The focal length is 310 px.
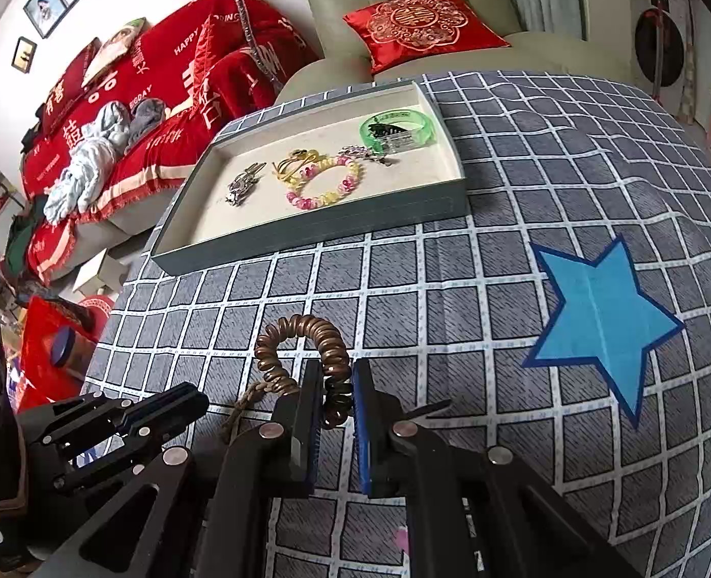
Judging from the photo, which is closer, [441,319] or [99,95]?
[441,319]

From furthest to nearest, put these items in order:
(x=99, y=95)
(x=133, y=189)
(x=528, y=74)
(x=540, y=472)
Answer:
(x=99, y=95) > (x=133, y=189) > (x=528, y=74) > (x=540, y=472)

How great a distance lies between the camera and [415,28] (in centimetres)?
64.5

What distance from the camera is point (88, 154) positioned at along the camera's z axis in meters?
0.916

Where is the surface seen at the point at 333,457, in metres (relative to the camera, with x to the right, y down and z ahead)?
(-0.011, 0.094, 0.157)

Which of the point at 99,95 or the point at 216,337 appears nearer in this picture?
the point at 216,337

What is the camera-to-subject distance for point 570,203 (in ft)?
0.656

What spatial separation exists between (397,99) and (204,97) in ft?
2.376

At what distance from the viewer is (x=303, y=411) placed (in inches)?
3.42

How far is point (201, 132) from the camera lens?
85.9cm

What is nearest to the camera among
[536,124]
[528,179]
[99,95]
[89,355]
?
[528,179]

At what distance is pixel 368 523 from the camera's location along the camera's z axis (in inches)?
5.16

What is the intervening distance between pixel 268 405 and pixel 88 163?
1478 mm

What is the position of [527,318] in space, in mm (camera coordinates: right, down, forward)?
(103, 17, 168)

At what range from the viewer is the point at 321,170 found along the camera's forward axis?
0.295 meters

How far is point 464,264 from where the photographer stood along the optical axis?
0.200 meters

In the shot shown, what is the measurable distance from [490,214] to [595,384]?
0.141 meters

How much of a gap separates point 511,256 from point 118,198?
4.613 ft

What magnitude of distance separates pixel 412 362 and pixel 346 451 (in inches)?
2.49

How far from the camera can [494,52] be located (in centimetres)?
58.3

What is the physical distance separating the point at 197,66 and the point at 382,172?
104.8 centimetres

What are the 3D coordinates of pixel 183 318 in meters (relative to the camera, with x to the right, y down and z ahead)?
(-0.152, 0.026, 0.248)

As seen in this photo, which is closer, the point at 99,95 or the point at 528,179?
the point at 528,179
